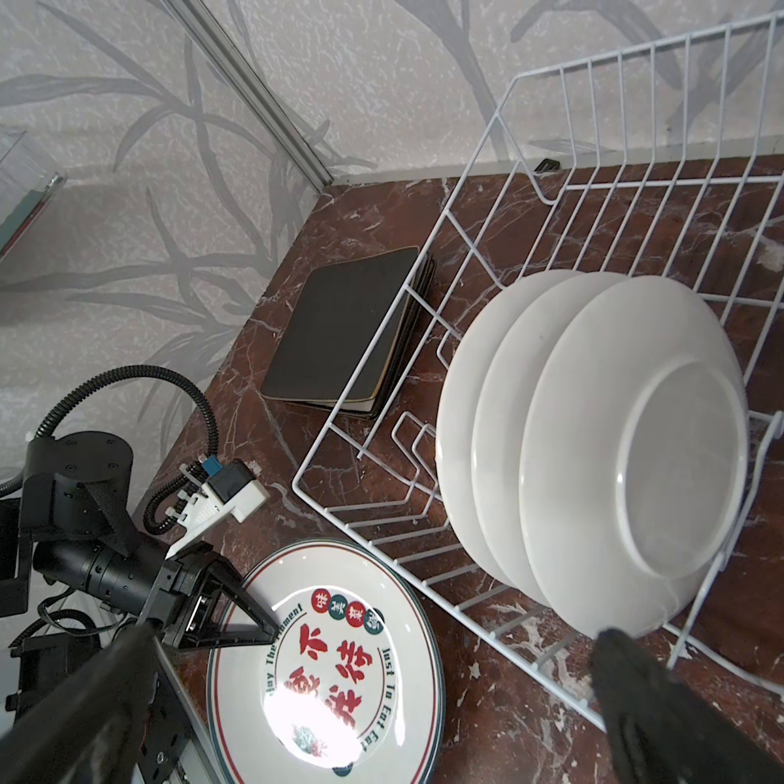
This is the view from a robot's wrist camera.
> Tell me the sideways distance I'd have to cover to line up with the round white ceramic plate near (328, 703). Tell me briefly.
Best guess: 30 mm to the left.
> what's the forward distance to the round white ceramic plate near (328, 703) from the fingertips along the tool axis
Tell me briefly.
Around 164 mm to go.
> In the picture from the camera on the wrist, what's the up/down difference between the round white ceramic plate near (328, 703) and the gripper's direction line? Tell me briefly.
Target offset 303 mm down.
